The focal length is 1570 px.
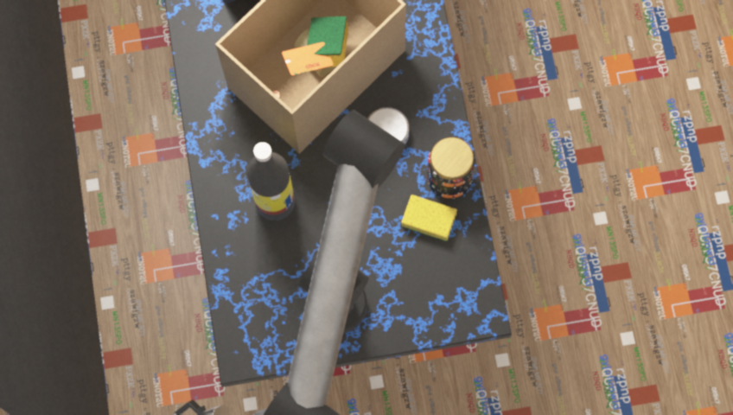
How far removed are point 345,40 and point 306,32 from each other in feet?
0.293

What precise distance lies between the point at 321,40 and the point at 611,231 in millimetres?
1242

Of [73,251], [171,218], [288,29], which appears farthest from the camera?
[171,218]

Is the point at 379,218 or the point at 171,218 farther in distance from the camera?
the point at 171,218

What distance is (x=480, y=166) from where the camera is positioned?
13.162 feet

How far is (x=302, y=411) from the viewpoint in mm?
2352

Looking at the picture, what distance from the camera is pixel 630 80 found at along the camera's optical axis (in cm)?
407.3

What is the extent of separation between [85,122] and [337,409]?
100.1 centimetres

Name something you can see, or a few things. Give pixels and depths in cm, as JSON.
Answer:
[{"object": "sponge", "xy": [330, 36], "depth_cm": 300.9}, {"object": "bottle", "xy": [270, 183], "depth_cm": 282.6}]

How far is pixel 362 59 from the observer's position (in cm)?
294.1

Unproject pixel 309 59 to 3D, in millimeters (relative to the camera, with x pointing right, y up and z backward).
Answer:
(-109, 282, -2976)

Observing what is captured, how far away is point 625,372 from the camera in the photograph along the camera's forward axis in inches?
151.49

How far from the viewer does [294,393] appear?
2.361 meters

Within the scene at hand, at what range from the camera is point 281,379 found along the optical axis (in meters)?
3.858

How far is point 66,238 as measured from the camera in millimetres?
3639

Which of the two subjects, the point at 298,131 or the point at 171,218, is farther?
the point at 171,218

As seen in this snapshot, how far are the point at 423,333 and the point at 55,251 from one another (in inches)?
37.86

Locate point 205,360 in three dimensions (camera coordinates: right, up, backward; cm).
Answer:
(-39.9, -37.8, -387.6)
